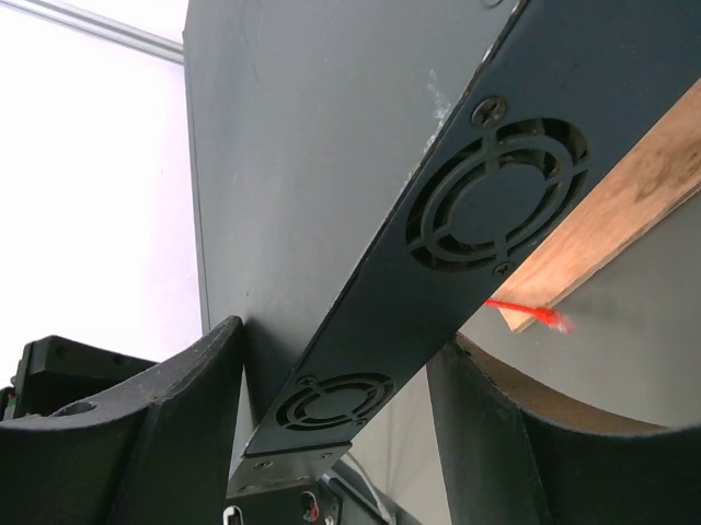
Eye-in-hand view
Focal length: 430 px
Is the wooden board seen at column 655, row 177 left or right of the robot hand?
right
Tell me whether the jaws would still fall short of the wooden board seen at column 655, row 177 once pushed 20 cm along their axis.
No.
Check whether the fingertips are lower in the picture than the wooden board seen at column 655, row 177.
Yes.
